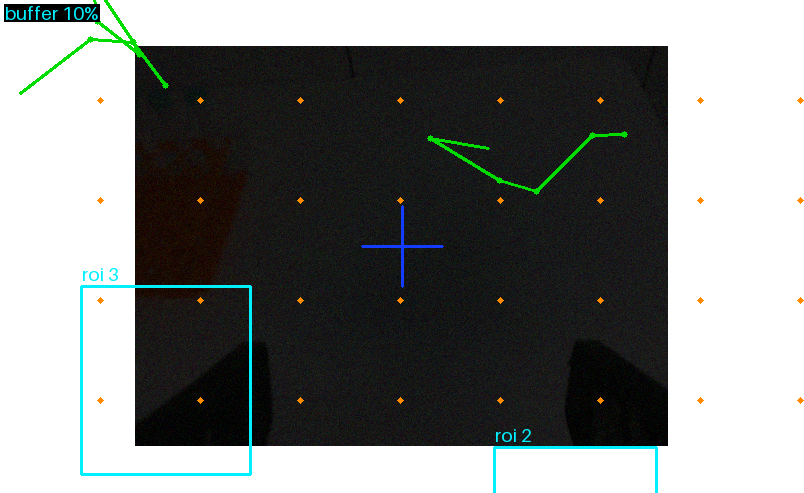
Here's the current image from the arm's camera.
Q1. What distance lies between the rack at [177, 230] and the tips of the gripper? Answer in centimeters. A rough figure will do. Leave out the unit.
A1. 40

